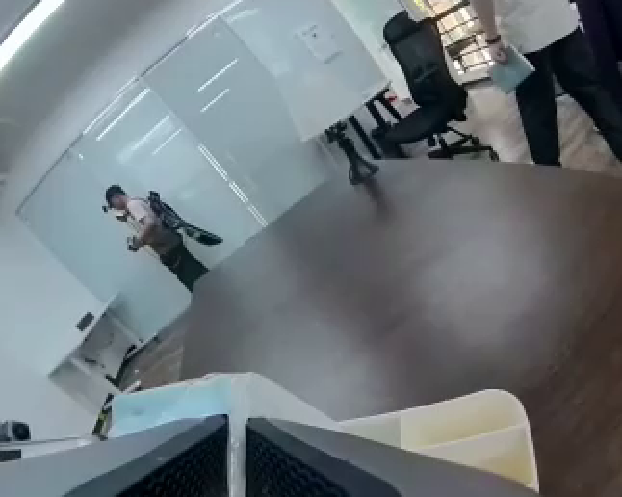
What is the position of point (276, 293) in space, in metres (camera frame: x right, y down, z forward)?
(-0.075, 0.101, 0.643)

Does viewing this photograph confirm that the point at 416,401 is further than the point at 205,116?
No

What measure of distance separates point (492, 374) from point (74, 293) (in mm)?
3688

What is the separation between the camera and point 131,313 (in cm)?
301.5

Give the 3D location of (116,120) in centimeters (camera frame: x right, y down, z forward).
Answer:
(-196.9, -142.5, 251.5)

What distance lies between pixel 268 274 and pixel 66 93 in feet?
10.952

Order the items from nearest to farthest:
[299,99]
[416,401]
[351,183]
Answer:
[416,401], [299,99], [351,183]

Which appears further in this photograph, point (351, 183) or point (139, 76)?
point (139, 76)

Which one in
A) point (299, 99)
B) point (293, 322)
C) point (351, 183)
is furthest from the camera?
point (351, 183)

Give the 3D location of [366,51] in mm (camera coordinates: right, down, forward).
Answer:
(738, -2285, 3172)

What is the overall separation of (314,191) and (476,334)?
87.1 cm

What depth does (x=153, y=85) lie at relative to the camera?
256.1 cm

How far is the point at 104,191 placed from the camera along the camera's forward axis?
2643 millimetres

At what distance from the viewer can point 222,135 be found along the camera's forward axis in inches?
115.65

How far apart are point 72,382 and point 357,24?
4.950 meters

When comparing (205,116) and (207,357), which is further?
(205,116)

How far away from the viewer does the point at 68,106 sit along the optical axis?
2.277 metres

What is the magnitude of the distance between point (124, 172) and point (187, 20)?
5.896 ft

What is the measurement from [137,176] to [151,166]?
0.184 m

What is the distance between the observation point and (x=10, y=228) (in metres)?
2.219

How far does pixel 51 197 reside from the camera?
2419 millimetres

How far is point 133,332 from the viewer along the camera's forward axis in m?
3.059

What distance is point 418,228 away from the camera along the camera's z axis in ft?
1.761
